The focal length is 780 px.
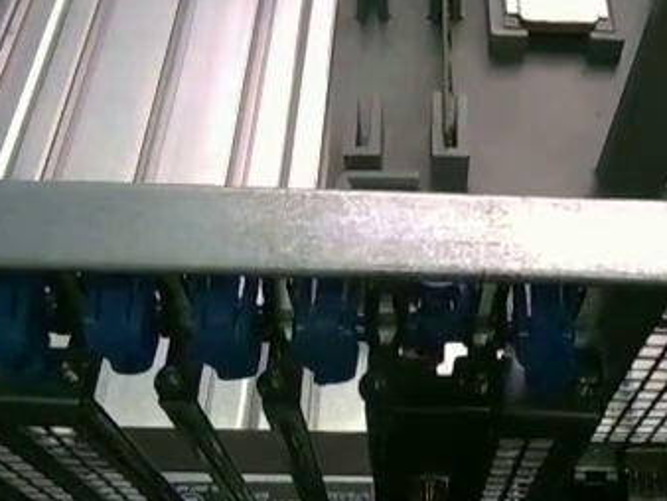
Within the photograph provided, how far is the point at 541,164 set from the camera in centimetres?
34.2

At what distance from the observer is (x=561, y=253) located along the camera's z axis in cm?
11.9

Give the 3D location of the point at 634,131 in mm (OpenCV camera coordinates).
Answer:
(119, -48, 300)

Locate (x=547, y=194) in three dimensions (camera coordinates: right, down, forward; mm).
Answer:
(93, -25, 333)

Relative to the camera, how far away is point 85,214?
0.427ft

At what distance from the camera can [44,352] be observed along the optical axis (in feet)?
0.523

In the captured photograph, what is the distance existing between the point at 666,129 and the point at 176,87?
22.5 centimetres

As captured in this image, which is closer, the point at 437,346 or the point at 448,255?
the point at 448,255

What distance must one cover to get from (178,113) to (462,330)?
0.851 feet

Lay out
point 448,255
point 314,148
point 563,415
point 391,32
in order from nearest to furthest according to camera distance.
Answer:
point 448,255
point 563,415
point 314,148
point 391,32

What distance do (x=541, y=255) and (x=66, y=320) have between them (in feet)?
0.311

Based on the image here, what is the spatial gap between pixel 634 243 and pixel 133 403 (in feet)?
0.343

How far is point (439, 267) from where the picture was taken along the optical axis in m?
0.119

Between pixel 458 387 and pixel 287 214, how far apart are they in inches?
2.05

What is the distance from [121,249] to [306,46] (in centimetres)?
29.2

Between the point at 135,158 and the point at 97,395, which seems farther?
the point at 135,158

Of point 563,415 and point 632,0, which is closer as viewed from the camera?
point 563,415

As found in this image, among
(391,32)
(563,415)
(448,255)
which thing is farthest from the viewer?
(391,32)

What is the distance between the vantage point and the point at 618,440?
0.210m

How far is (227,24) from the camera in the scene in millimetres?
412

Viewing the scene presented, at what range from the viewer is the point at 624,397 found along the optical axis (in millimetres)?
185

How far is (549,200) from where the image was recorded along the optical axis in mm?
125

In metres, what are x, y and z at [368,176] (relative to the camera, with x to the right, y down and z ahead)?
(0.013, -0.027, 0.291)
